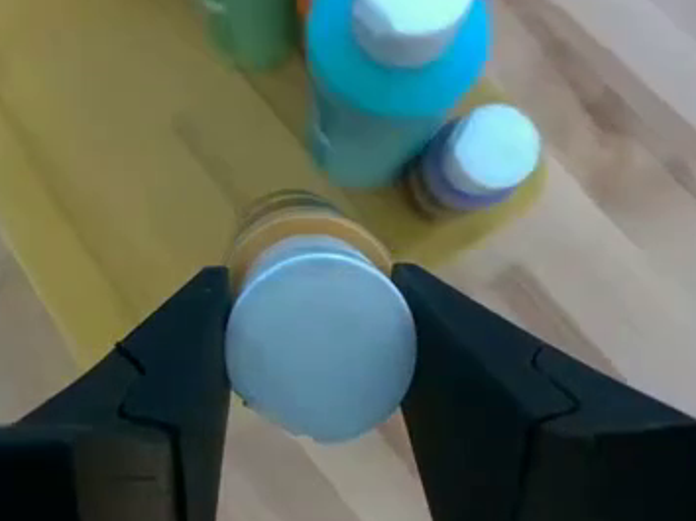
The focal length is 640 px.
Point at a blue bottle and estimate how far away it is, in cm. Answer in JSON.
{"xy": [398, 38], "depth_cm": 14.9}
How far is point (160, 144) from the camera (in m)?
0.315
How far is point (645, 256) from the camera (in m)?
0.291
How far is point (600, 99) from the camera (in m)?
0.302
